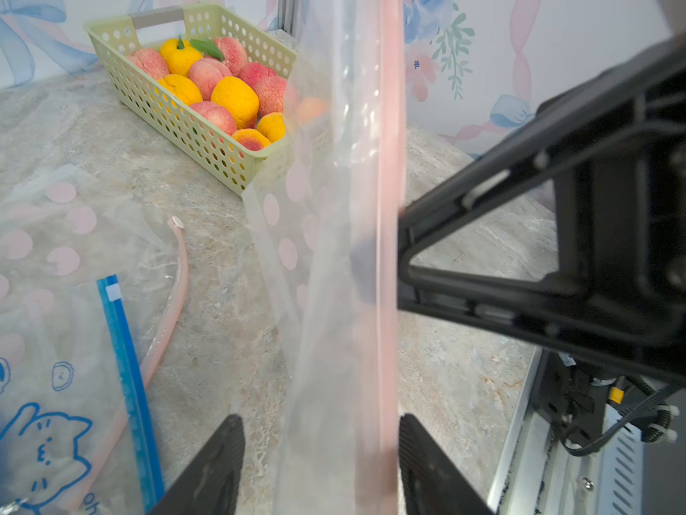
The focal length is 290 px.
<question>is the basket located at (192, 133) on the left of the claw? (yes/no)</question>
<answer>Yes</answer>
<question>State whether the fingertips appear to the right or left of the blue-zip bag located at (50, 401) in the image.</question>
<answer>Right</answer>
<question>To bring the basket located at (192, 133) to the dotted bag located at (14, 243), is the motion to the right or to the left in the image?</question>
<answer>Left</answer>
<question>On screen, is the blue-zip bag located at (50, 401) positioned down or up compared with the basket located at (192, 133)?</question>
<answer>Down</answer>
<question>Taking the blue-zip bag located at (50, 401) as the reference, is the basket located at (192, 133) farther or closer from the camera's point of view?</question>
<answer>Farther</answer>
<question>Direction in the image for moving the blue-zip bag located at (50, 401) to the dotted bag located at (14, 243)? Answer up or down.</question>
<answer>Up</answer>
